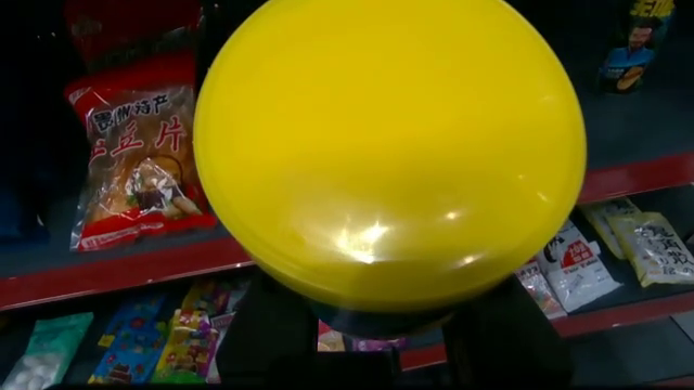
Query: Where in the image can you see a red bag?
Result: (137, 163)
